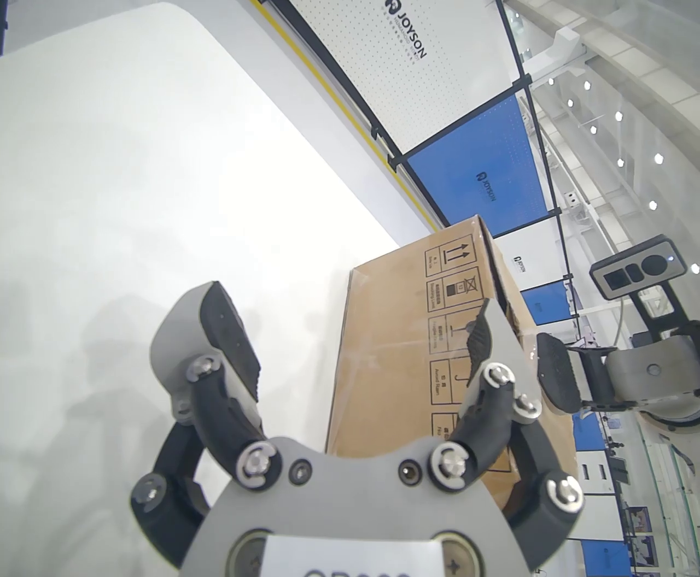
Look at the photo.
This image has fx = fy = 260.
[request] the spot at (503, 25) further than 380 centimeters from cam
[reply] no
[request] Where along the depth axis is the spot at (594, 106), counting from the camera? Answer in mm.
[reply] about 4651 millimeters
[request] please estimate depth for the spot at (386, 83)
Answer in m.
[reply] about 1.880 meters
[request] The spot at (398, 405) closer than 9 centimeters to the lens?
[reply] no
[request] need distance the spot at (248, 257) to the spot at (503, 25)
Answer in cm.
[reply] about 237.3 centimeters
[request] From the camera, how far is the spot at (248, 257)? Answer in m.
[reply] about 0.229 meters
